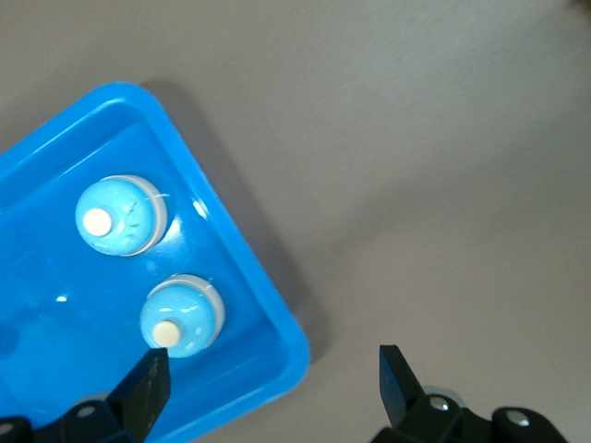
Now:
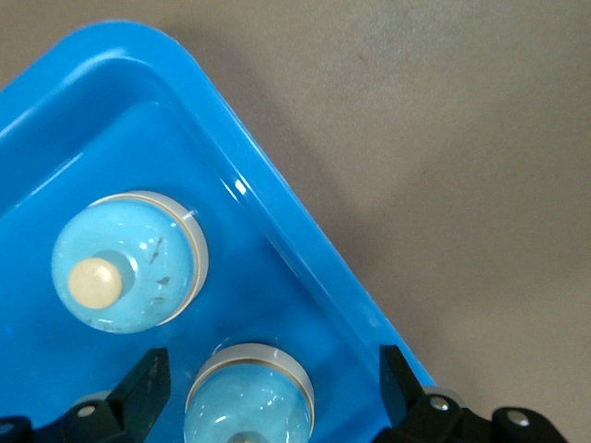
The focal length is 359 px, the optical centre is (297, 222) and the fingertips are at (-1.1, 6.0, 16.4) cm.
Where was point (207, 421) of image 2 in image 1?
[154, 309]
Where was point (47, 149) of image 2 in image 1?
[78, 146]
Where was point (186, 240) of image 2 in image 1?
[152, 206]
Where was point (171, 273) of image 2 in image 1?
[139, 222]
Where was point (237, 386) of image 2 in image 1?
[175, 294]
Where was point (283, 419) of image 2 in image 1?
[199, 318]
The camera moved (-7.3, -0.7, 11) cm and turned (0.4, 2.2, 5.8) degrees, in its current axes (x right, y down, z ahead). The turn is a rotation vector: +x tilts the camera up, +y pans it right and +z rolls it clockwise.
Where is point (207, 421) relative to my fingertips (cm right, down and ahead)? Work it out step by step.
Same point in image 1: (154, 309)
Lens distortion: small
Corrected for the turn = (154, 309) rotated by (-0.4, -2.2, -5.8) degrees = (147, 328)
Shift in y = 328 - 421 = -93 px
Pixels from centre = 328 - 222 = 106 px
Depth = (focal length * move down - pixels from centre * move ahead) / shift = (359 * (-0.7) - 106 * 11) / (-93) = (-251.3 - 1166) / (-93) = -1417.3 / (-93) = 15.2 cm
Right of the camera = (x - centre x) * depth / focal length = (207 - 297) * 15.2 / 359 = -3.8 cm
Down from the camera = (y - centre y) * depth / focal length = (421 - 222) * 15.2 / 359 = 8.4 cm
From the fingertips = (right, down, depth) - fingertips = (-3.8, 8.4, 15.2) - (-1.1, 6.0, 16.4) = (-2.7, 2.4, -1.2) cm
Would the fingertips close on that exact spot? no
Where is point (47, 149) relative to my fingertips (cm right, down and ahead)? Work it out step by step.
Same point in image 1: (78, 146)
Lens distortion: small
Corrected for the turn = (78, 146) rotated by (-0.4, -2.2, -5.8) degrees = (52, 170)
Shift in y = 170 - 149 = 21 px
Pixels from centre = 170 - 222 = -52 px
Depth = (focal length * move down - pixels from centre * move ahead) / shift = (359 * (-0.7) - (-52) * 11) / 21 = (-251.3 - (-572)) / 21 = 320.7 / 21 = 15.3 cm
Right of the camera: about -10.8 cm
Down from the camera: about -3.2 cm
From the fingertips = (right, down, depth) - fingertips = (-10.8, -3.2, 15.3) - (-1.1, 6.0, 16.4) = (-9.7, -9.2, -1.1) cm
Would the fingertips close on that exact spot? no
